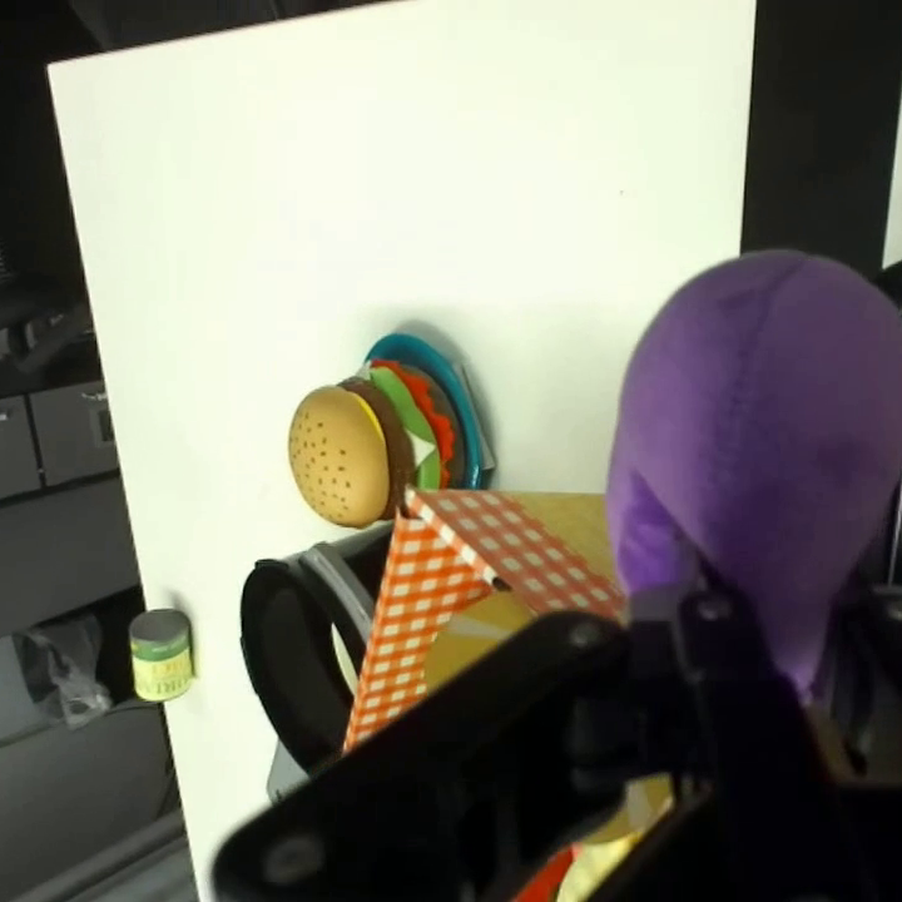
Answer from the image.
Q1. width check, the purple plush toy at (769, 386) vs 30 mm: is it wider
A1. Yes.

